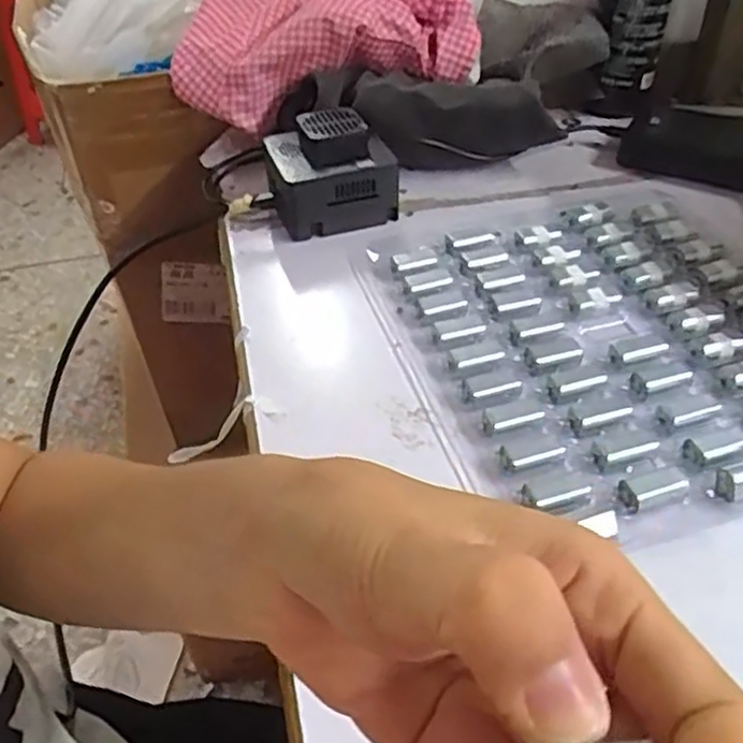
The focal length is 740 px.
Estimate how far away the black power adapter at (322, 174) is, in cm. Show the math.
Opposite edges: (268, 184), (396, 158)
Actual span ≈ 8.9 cm
Span in the image = √((396 − 268)² + (184 − 158)²) = 131 px
Depth = focal length × actual span / span in the image = 740 × 8.9 / 131 = 50.3 cm
